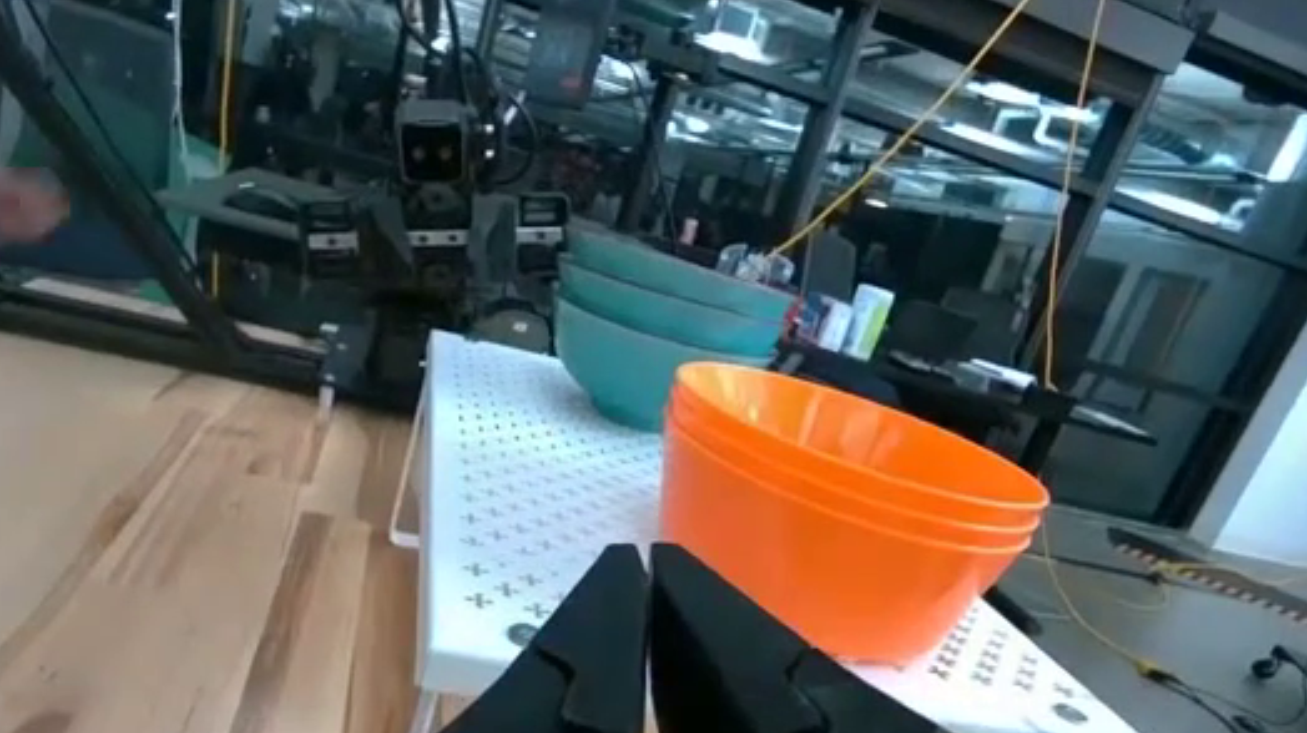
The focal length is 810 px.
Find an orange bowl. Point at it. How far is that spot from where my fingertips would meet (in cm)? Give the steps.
Where the fingertips would meet: at (651, 576), depth ≈ 10.9 cm
Orange bowl: at (871, 587), depth ≈ 21.2 cm
Ahead = object depth − fingertip depth = 21.2 − 10.9 = 10.3 cm
Right of the fingertips ≈ 6.8 cm
Down from the fingertips ≈ 2.0 cm
Total distance = √(ahead² + right² + down²) = √(10.3² + 6.8² + 2.0²) = 12.5 cm
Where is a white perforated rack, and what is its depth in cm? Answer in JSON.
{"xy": [540, 474], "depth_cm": 29.6}
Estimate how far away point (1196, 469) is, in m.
4.17
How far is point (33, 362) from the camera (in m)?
0.60
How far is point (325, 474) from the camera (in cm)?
56.9
